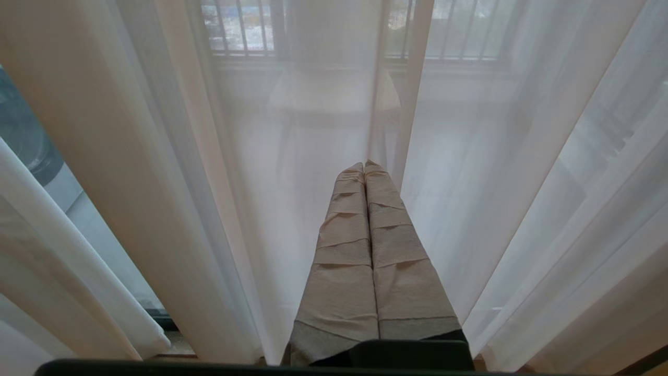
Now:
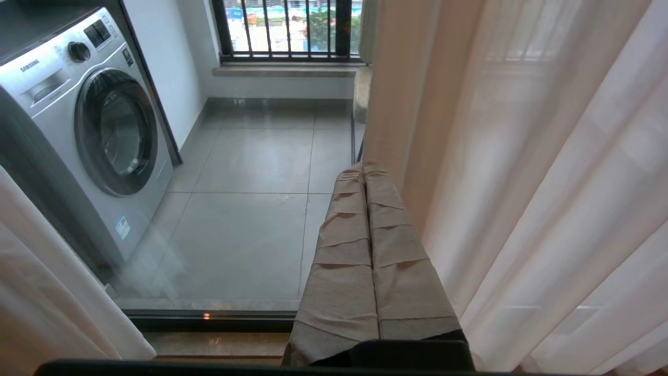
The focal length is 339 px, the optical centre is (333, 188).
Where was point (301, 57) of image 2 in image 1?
[259, 56]
